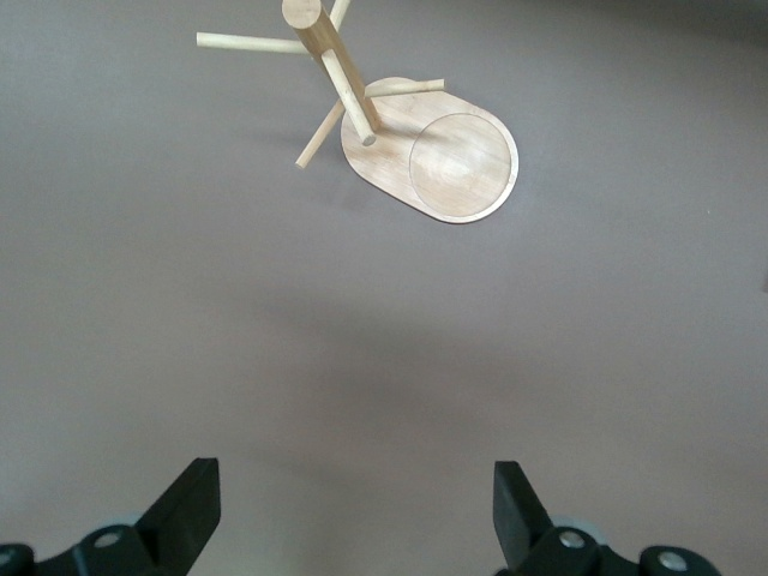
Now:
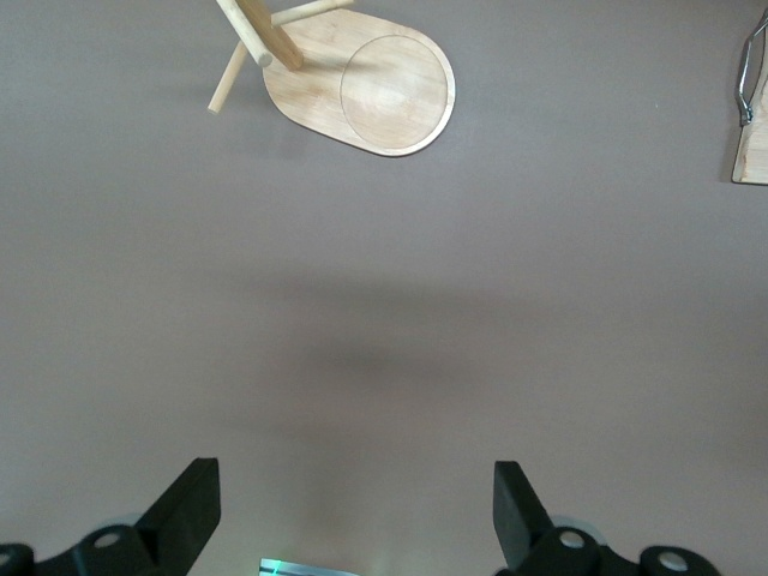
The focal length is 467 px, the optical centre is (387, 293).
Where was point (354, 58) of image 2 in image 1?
[427, 128]
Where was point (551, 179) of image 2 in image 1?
[598, 266]
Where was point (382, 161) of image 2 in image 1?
[438, 225]
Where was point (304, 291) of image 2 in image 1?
[344, 336]
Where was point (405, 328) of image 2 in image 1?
[435, 386]
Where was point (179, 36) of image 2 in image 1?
[270, 87]
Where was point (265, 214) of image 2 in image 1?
[320, 258]
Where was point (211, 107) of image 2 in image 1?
[299, 162]
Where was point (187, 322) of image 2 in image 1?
[227, 348]
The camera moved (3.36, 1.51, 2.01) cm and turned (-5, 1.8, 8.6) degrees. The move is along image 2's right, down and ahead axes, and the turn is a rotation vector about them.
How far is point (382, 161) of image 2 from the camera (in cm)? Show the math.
Match in image 1: (438, 225)
Lens distortion: small
With the camera's turn undone = (438, 225) rotated by (5, -1.8, -8.6) degrees = (410, 177)
Shift in x = 410 - 382 = 28 px
Pixels from centre = 410 - 387 = 23 px
Depth = (focal length × move right - pixels from centre × move ahead) / shift = (467 × 3.36 - 23 × 2.01) / 28 = (1569.12 - 46.23) / 28 = 1522.89 / 28 = 54.4 cm
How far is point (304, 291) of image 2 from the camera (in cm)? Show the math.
Match in image 1: (344, 336)
Lens distortion: small
With the camera's turn undone = (344, 336) rotated by (5, -1.8, -8.6) degrees = (333, 302)
Shift in x = 333 - 304 = 29 px
Pixels from centre = 333 - 387 = -54 px
Depth = (focal length × move right - pixels from centre × move ahead) / shift = (467 × 3.36 - (-54) × 2.01) / 29 = (1569.12 - (-108.54)) / 29 = 1677.66 / 29 = 57.9 cm
